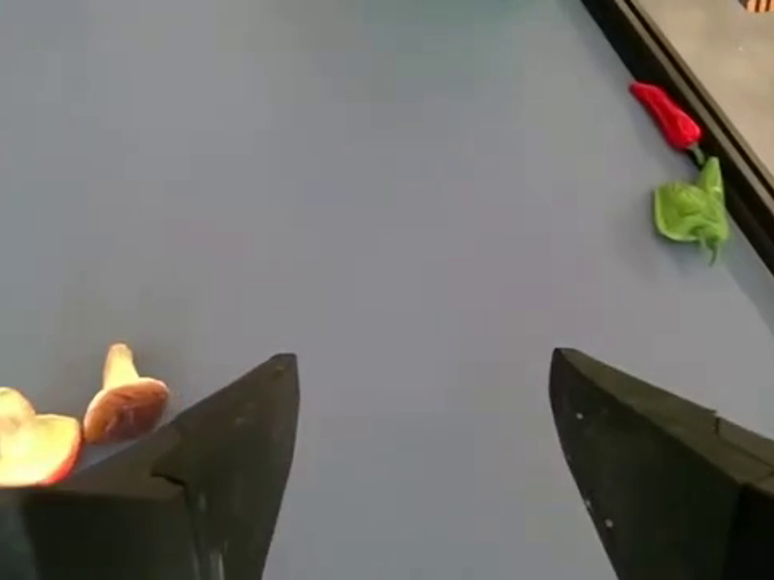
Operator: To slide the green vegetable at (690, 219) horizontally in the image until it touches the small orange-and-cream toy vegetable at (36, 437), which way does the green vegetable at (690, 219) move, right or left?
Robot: left
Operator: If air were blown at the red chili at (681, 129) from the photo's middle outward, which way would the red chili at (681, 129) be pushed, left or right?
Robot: right
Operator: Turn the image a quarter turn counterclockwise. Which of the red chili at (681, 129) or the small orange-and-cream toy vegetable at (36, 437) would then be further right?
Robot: the small orange-and-cream toy vegetable
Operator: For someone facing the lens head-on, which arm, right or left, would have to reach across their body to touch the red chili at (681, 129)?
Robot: right
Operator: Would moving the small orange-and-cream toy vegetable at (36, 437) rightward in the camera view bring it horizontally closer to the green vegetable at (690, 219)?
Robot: yes
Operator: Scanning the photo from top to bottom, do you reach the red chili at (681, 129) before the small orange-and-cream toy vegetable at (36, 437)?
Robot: yes
